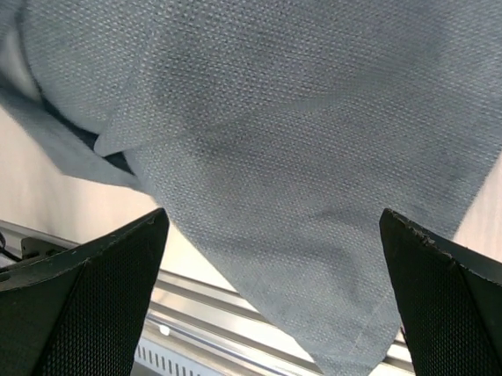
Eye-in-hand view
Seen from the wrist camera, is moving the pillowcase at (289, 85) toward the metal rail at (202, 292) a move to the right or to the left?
Left.
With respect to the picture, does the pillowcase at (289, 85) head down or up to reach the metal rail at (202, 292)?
Down.
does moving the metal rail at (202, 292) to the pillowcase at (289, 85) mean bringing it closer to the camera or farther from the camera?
Closer.
